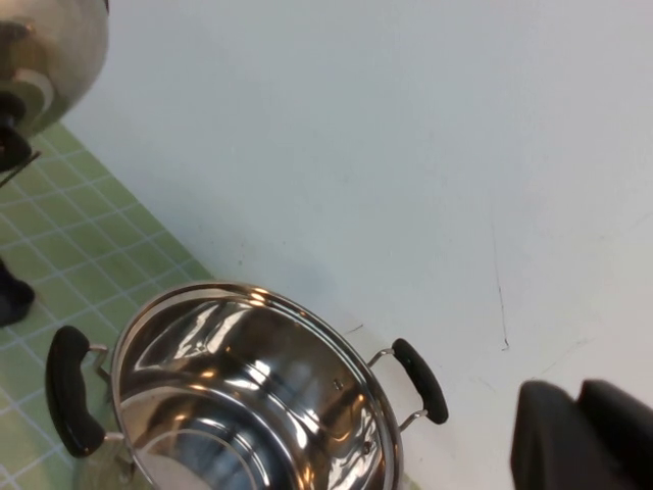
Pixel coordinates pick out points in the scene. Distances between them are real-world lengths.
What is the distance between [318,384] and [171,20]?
1.313 ft

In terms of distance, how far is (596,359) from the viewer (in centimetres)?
52.2

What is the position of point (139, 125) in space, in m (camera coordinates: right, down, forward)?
(-0.213, -0.153, 0.714)

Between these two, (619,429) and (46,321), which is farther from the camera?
(46,321)

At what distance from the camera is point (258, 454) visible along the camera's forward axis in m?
0.54

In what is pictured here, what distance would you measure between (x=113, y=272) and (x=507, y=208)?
15.44 inches

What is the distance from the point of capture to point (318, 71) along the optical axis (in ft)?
1.88

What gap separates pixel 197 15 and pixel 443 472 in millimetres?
527

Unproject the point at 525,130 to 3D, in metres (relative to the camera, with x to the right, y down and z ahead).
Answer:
(0.159, -0.102, 0.493)

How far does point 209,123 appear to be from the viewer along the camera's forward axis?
660mm

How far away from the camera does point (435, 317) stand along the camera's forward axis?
591 mm

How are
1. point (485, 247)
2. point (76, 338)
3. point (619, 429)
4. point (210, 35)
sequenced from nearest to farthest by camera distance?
point (619, 429), point (76, 338), point (485, 247), point (210, 35)

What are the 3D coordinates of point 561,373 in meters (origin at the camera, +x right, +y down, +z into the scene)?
(0.206, 0.100, 0.541)

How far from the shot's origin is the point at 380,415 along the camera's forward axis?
49.6cm

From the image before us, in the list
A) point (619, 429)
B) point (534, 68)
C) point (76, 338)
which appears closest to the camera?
point (619, 429)

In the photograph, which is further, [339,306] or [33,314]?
[339,306]

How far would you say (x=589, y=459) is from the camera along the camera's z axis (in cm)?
8.7

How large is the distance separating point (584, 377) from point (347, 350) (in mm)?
206

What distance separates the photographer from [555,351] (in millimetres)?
538

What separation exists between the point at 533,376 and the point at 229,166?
36.9 centimetres

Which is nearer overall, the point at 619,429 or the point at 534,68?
the point at 619,429

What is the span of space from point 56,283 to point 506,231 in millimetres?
414

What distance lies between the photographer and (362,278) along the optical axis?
2.038 ft
